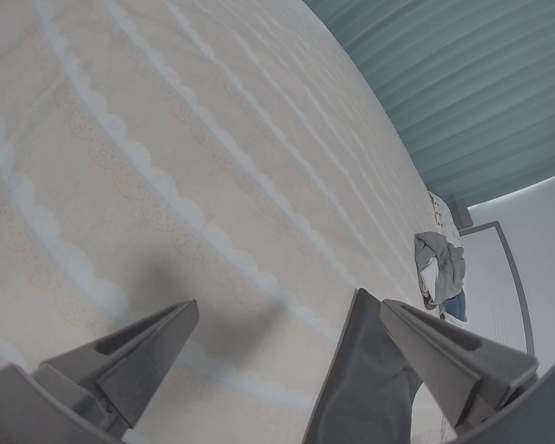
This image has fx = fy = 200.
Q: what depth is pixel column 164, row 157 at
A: 13.6 cm
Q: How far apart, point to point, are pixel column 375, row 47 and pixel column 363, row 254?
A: 150.5 cm
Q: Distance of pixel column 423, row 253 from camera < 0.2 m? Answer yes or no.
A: no
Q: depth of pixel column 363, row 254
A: 29.1 cm
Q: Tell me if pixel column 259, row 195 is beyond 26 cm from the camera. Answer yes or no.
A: no
